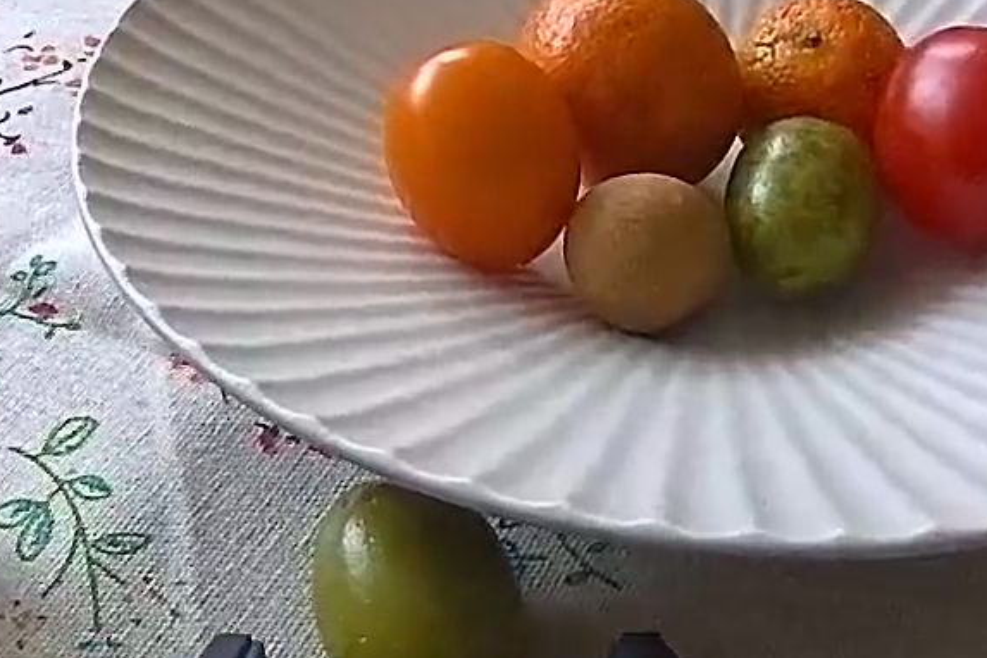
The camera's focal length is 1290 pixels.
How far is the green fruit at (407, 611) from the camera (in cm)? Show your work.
Actual size ~ 2.9 cm
Opposite edges: (309, 579), (526, 652)
Apparent size = sqrt((526 - 309)**2 + (652 - 579)**2) = 229 px
Depth = focal length * actual size / apparent size = 1290 * 2.9 / 229 = 16.3 cm
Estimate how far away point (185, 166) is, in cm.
20.2
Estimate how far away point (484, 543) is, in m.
0.162
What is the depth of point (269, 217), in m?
0.203
